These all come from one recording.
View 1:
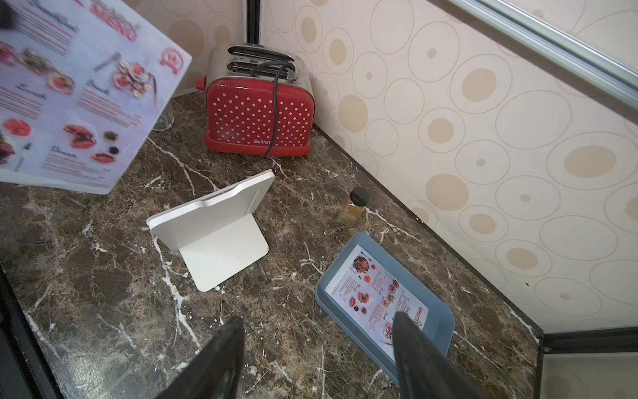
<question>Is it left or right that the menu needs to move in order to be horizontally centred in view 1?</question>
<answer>Right.</answer>
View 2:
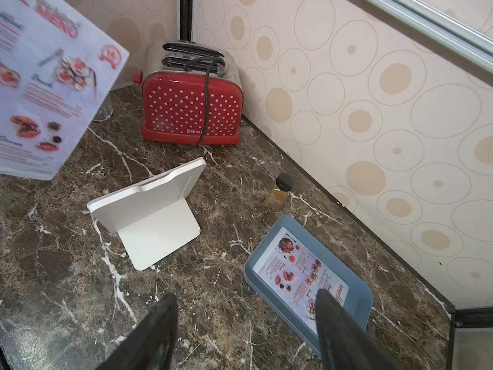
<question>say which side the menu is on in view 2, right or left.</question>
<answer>Left.</answer>
